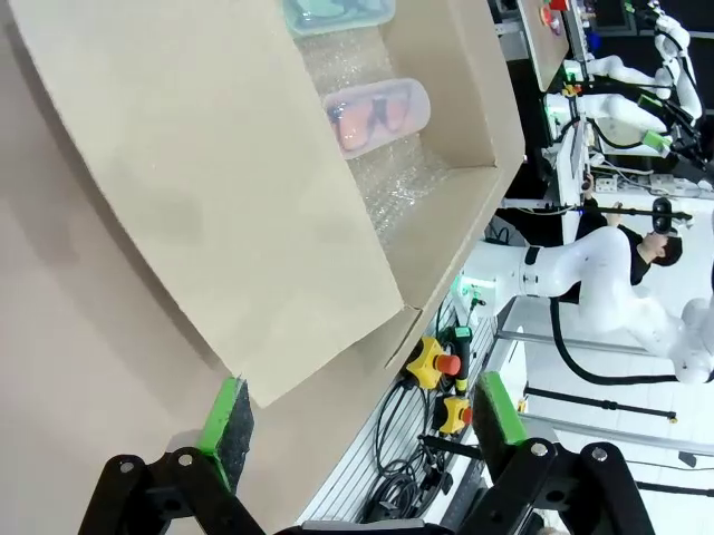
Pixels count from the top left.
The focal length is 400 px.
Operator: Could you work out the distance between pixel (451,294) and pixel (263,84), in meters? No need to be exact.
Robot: approx. 0.79 m
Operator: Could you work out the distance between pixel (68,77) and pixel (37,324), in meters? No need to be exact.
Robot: approx. 0.14 m
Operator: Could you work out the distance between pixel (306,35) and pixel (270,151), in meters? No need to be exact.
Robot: approx. 0.16 m
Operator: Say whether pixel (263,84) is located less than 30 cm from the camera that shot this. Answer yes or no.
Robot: yes
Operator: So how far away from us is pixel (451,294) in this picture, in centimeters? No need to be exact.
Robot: approx. 93 cm
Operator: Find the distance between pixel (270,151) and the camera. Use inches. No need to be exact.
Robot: approx. 8 in
